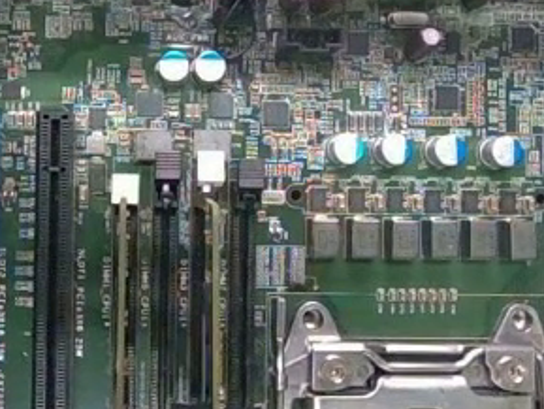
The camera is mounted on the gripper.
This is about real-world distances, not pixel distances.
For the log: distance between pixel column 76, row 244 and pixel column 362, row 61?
9 cm
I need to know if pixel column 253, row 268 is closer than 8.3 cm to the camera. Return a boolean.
false
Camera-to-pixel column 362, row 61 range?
20 cm
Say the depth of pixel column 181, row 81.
19 cm
